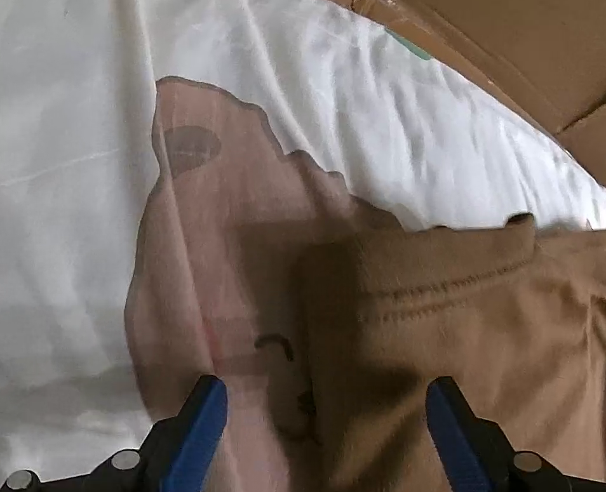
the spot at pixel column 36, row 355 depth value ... 11 cm.
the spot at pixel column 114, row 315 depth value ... 12 cm.
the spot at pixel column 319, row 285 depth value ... 14 cm.
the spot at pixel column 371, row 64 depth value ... 21 cm.
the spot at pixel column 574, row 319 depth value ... 19 cm.
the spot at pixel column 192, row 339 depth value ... 13 cm.
